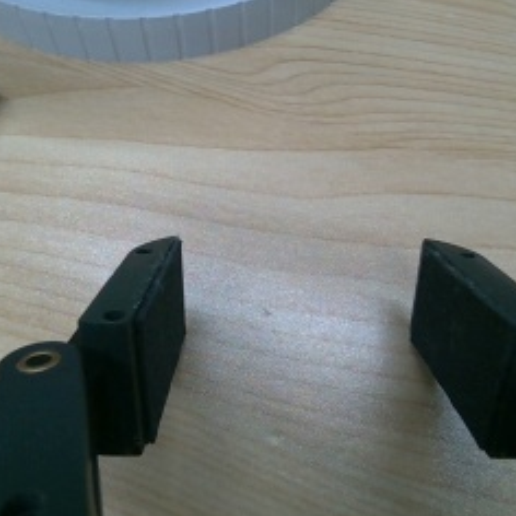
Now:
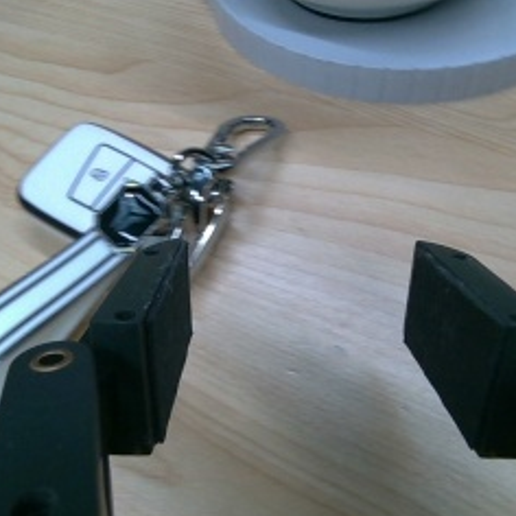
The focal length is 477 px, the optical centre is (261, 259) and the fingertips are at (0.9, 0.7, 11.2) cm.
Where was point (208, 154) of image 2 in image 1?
out of view
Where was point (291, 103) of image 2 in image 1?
[17, 67]
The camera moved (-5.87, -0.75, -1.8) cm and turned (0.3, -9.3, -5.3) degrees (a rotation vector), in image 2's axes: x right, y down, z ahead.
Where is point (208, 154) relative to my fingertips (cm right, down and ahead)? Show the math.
Match in image 1: out of view, so can't triangulate
Estimated depth ≈ 14.3 cm
Right of the camera = (x - centre x) × depth / focal length = (208 - 261) × 14.3 / 477 = -1.6 cm
Down from the camera = (y - centre y) × depth / focal length = (154 - 259) × 14.3 / 477 = -3.1 cm
Offset = (right, down, depth) - fingertips = (-1.6, -3.1, 14.3) - (0.9, 0.7, 11.2) = (-2.5, -3.8, 3.1) cm
Would the fingertips close on that exact spot? no
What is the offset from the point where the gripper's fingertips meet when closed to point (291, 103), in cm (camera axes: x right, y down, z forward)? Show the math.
Match in image 1: (17, 67)
Lens distortion: small
With the camera's turn undone = (17, 67) rotated by (-0.3, 9.3, 5.3) degrees = (125, 65)
Parallax in x = 125 - 291 = -166 px
Pixels from centre = 125 - 261 = -136 px
Depth = (focal length × move right - pixels from centre × move ahead) / parallax = (477 × (-5.87) - (-136) × (-1.8)) / (-166) = (-2799.99 - 244.8) / (-166) = -3044.79 / (-166) = 18.3 cm
Right of the camera = (x - centre x) × depth / focal length = (291 - 261) × 18.3 / 477 = 1.2 cm
Down from the camera = (y - centre y) × depth / focal length = (103 - 259) × 18.3 / 477 = -6.0 cm
Offset = (right, down, depth) - fingertips = (1.2, -6.0, 18.3) - (0.9, 0.7, 11.2) = (0.3, -6.7, 7.1) cm
Would the fingertips close on that exact spot? no
